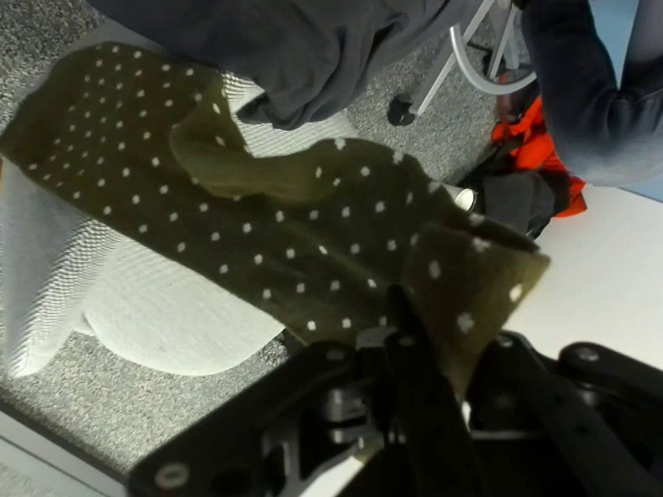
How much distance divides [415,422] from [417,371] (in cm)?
2.1

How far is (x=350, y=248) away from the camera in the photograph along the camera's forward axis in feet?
0.563

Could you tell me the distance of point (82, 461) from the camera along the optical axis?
129.9 centimetres

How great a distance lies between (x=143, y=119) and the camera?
0.227m

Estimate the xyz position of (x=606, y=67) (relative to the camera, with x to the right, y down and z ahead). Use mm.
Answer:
(442, -291, 816)

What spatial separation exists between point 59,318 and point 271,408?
229 millimetres

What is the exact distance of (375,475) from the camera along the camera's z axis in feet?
0.282

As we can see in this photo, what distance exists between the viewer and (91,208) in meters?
0.223

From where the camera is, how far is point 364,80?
311 millimetres

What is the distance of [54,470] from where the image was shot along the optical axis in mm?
1268

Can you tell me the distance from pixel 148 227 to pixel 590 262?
5.933 ft

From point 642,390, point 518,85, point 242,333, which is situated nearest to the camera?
point 642,390

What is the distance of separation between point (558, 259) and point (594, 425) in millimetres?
1870

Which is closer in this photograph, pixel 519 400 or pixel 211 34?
pixel 519 400

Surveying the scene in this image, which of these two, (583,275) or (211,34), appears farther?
(583,275)

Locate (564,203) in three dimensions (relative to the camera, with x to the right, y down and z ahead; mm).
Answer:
(823, -157, 1789)

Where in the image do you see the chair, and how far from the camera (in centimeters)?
(166,311), 64.3 centimeters

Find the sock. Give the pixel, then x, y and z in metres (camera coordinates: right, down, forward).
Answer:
(277, 256), at (-0.019, 0.003, 0.179)

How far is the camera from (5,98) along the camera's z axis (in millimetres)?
858
